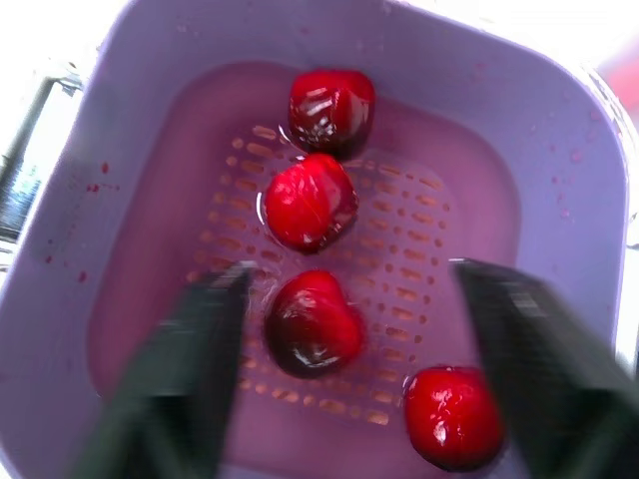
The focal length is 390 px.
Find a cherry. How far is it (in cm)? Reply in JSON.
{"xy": [314, 331], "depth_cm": 12.0}
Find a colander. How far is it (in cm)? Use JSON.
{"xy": [493, 159], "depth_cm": 14.2}
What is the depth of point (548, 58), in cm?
10.9
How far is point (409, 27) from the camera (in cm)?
11.1
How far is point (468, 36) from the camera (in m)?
0.110
